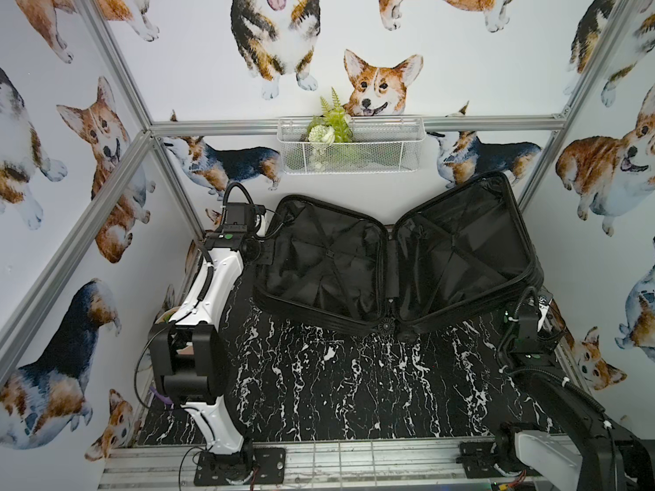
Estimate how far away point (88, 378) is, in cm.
70.7
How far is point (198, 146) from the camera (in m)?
1.008
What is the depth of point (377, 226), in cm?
112.5
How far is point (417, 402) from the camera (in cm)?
84.5
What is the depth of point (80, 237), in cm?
65.4
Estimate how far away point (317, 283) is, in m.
0.972
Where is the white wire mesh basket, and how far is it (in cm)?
(303, 151), 87.6 cm
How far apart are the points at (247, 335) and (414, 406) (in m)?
0.507
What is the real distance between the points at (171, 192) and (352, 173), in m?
0.607
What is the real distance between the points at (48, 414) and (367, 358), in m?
0.691
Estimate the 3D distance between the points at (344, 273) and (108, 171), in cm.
68.3
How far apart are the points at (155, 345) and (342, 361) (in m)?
0.543
